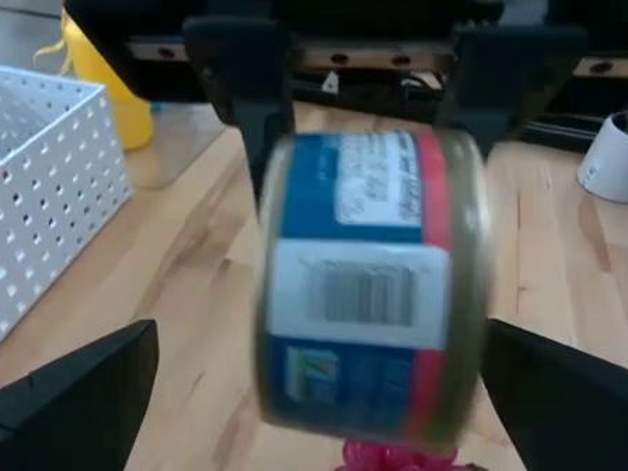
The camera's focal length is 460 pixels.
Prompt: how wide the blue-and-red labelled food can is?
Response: 43 millimeters.

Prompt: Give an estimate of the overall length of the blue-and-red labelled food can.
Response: 68 millimeters.

